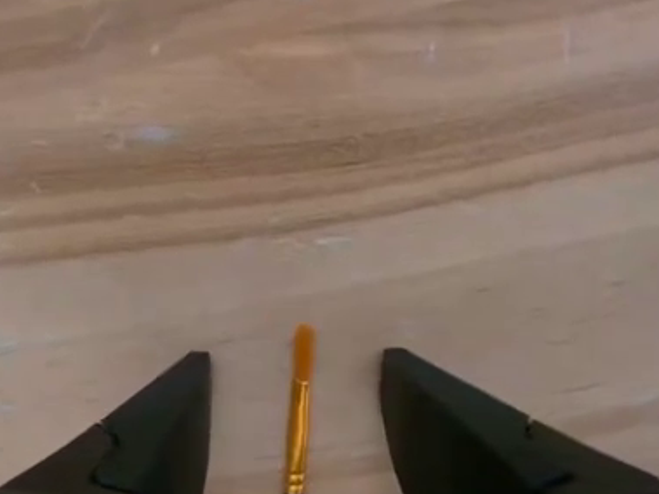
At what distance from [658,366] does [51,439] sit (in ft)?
0.391

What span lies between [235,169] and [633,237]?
0.071 m

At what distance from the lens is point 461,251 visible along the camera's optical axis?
103 millimetres

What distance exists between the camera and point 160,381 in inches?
3.36

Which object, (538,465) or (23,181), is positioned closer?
(538,465)

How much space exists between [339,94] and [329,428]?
63 mm

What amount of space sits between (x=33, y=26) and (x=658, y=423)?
137mm

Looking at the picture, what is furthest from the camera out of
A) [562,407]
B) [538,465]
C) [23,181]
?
[562,407]

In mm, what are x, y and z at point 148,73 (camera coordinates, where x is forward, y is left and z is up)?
(86, 28, 27)

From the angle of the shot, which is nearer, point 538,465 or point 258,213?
point 538,465

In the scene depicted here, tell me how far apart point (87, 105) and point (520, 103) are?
2.74 inches

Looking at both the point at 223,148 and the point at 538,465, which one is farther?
the point at 223,148

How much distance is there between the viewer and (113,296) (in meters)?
0.096

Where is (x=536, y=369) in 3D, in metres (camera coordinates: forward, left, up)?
(0.113, -0.039, -0.024)

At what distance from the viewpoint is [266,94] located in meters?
0.090

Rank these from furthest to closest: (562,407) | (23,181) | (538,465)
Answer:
(562,407) → (23,181) → (538,465)

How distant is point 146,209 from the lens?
9.2 cm

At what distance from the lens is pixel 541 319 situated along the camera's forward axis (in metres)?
0.110

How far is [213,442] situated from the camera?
10.8 cm

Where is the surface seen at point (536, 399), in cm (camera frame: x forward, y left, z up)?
(11.5, -4.0, -3.0)

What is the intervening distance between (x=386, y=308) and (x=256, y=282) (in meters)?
0.024

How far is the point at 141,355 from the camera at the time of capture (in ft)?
0.329

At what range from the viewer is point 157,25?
0.085m
